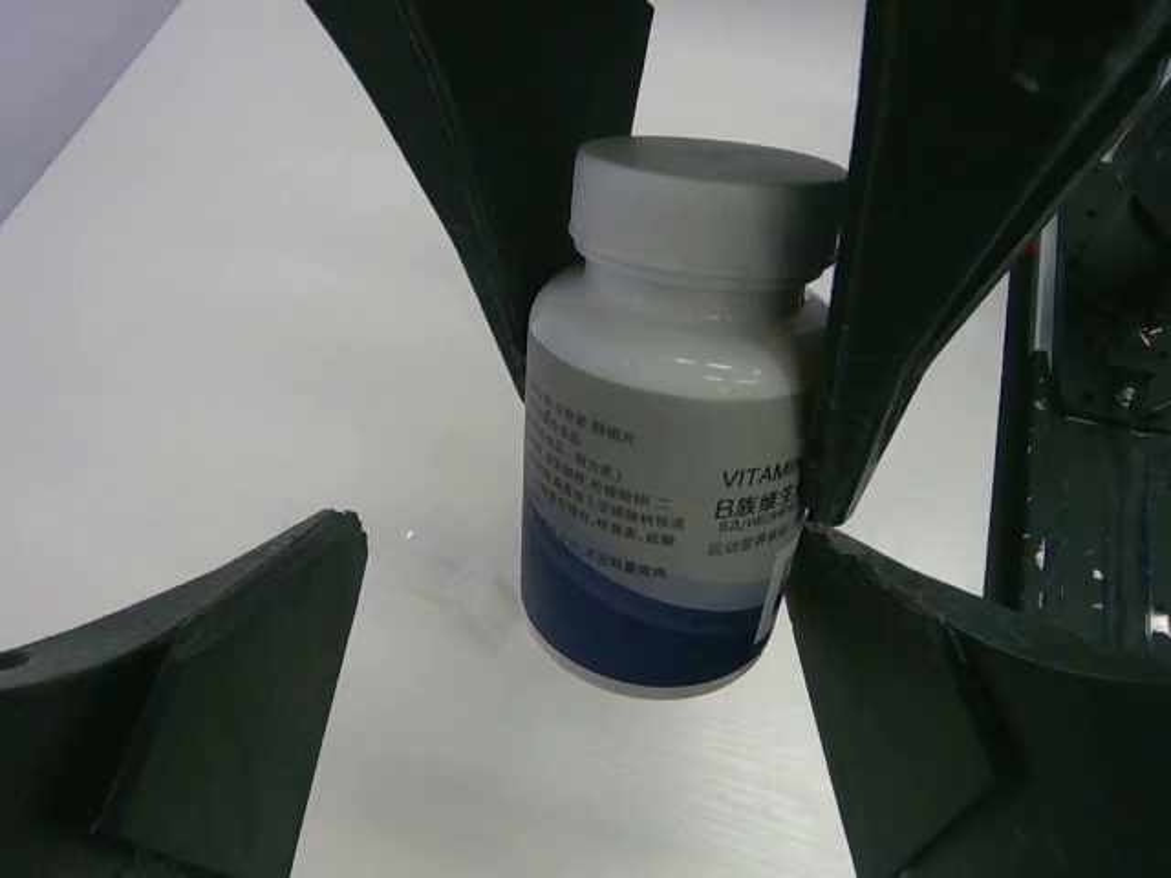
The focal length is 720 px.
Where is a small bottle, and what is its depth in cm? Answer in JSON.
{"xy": [677, 346], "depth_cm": 9.5}
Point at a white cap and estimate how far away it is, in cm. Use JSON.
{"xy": [672, 205], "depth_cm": 8.9}
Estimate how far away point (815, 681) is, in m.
0.128
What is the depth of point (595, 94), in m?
0.120
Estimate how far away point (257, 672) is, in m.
0.102
